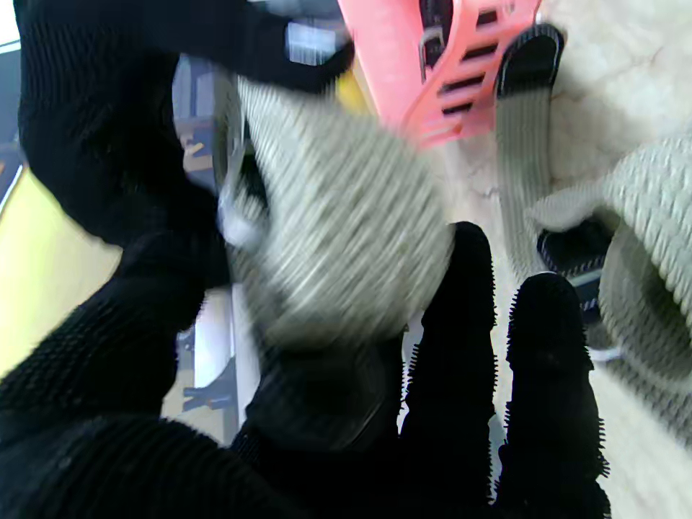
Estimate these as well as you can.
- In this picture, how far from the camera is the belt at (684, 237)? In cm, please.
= 11
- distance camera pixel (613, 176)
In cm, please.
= 13
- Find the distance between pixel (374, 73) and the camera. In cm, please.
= 35
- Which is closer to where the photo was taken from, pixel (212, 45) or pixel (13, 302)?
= pixel (212, 45)
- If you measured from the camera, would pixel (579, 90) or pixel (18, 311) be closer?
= pixel (579, 90)
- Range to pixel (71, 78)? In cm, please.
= 12
